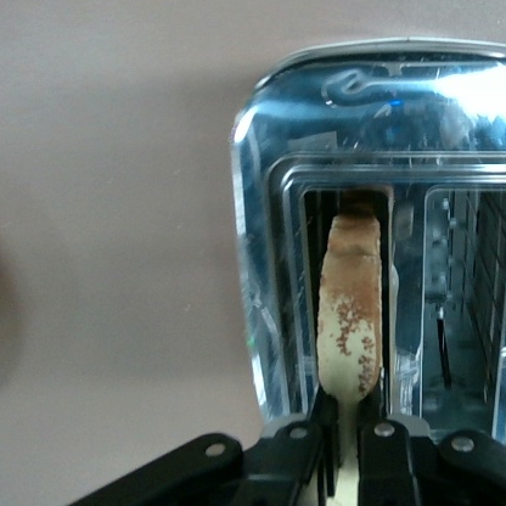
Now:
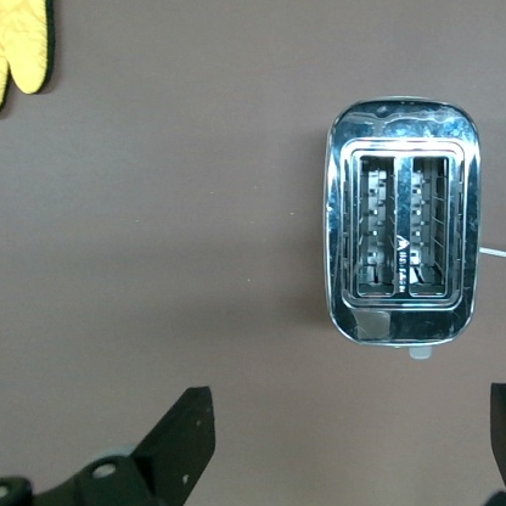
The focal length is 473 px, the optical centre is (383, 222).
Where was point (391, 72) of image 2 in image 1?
out of view
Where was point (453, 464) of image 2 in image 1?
out of view
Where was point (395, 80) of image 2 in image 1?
out of view
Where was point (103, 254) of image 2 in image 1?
out of view
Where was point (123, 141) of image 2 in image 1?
out of view
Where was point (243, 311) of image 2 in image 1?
[191, 347]
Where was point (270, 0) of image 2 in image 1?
out of view
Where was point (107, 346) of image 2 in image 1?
[16, 386]
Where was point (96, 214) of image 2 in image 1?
out of view
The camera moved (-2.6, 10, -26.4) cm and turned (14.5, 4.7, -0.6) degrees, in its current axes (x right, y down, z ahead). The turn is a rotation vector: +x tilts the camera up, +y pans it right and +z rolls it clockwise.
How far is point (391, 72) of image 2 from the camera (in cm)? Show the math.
In image 1: out of view, so can't triangulate
Depth ≈ 62.3 cm
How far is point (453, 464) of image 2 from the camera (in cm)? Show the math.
In image 1: out of view, so can't triangulate
Depth ≈ 68.1 cm
